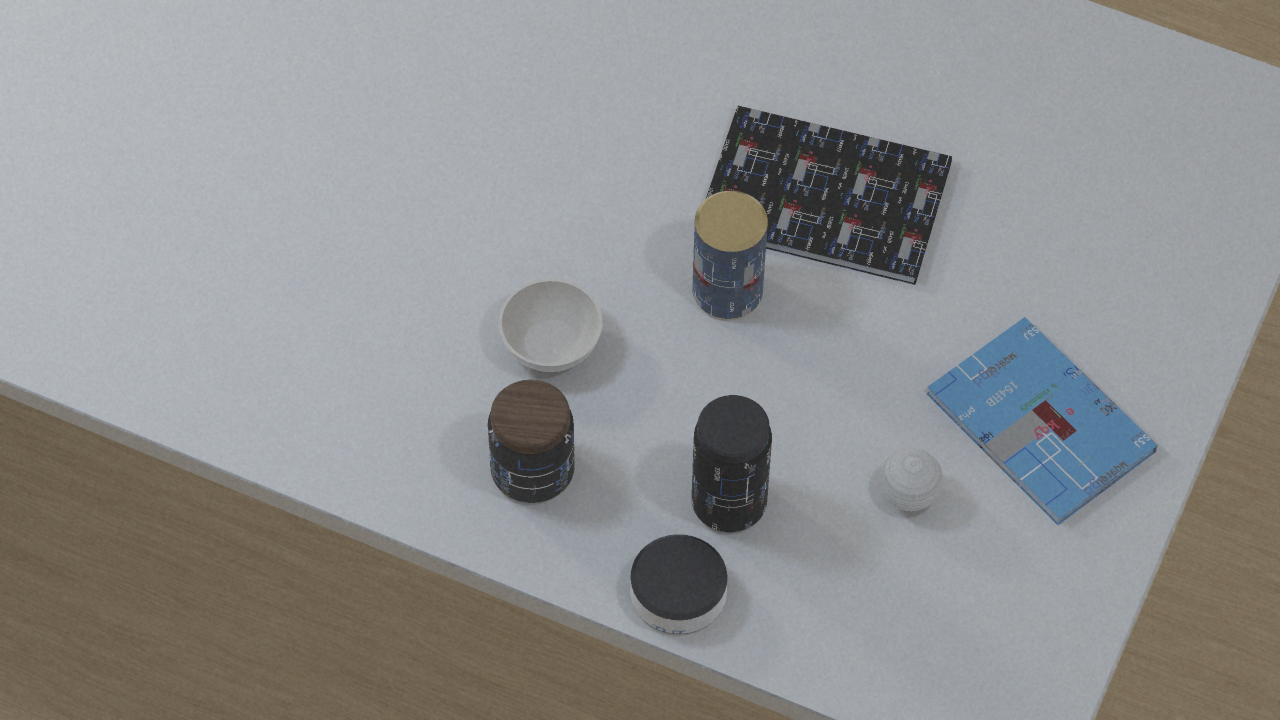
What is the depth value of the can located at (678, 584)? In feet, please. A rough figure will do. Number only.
10

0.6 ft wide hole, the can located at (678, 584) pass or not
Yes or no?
yes

